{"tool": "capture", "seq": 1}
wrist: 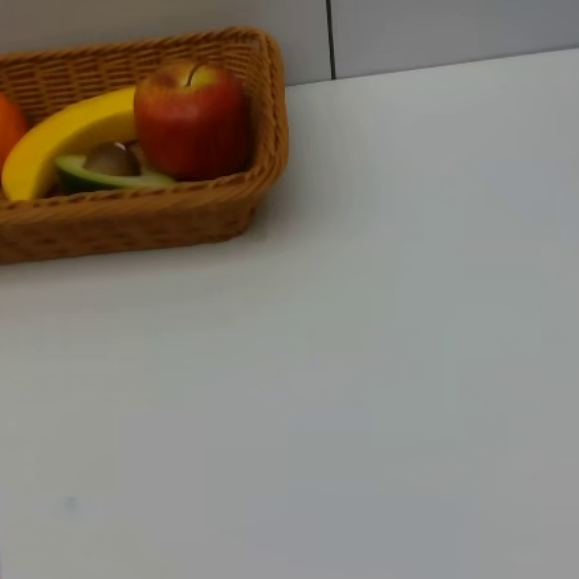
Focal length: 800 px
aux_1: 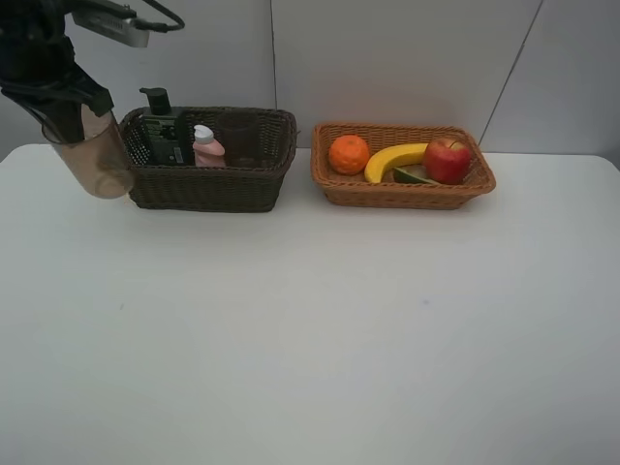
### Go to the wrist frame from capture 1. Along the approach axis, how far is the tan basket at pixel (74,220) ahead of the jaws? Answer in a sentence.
The fingertips would come level with the tan basket at pixel (74,220) after a forward move of 0.371 meters.

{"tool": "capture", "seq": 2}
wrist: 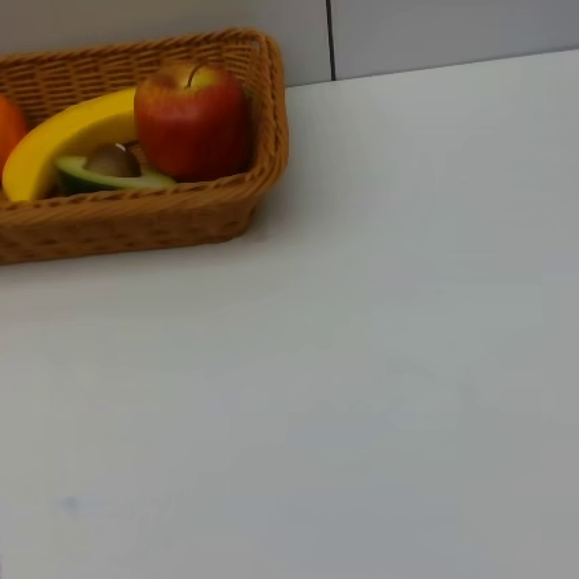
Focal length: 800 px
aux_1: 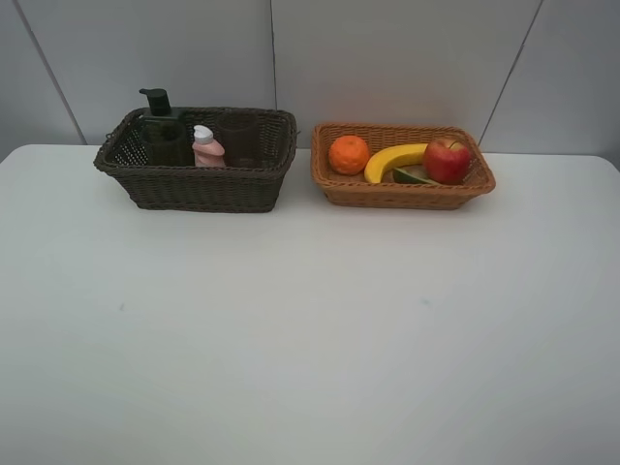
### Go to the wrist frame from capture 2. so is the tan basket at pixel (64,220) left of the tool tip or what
yes

